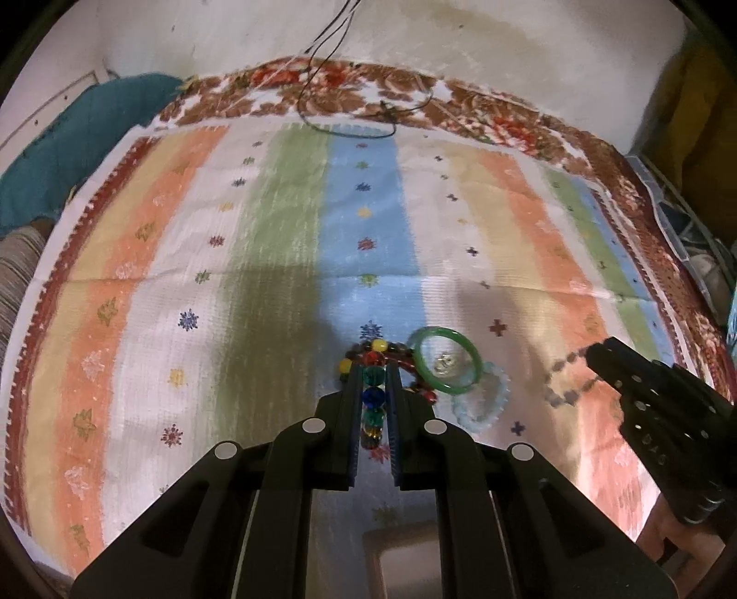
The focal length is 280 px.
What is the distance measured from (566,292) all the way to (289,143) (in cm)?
52.0

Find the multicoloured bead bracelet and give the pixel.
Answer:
[372, 401]

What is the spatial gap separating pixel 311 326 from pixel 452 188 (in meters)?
0.328

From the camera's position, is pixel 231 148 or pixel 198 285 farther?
pixel 231 148

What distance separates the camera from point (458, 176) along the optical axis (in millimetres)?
456

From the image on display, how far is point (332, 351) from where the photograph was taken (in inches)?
10.23

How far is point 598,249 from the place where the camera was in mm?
446

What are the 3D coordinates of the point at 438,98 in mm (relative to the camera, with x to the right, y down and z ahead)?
(174, -552, 599)

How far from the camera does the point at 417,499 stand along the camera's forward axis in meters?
0.198

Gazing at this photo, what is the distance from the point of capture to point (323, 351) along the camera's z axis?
0.258 meters

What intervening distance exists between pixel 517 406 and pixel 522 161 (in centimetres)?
58.9

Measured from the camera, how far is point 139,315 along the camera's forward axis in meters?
0.232

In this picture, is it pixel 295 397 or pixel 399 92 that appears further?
pixel 399 92

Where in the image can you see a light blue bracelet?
[484,396]

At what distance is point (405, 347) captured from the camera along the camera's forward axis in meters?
0.272

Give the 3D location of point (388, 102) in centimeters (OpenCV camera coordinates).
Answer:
(3.8, -50.0, 57.3)

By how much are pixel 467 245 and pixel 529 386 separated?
19.9 cm

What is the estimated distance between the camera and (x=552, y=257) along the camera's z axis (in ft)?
1.271

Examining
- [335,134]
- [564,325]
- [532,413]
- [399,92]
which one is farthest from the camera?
[399,92]
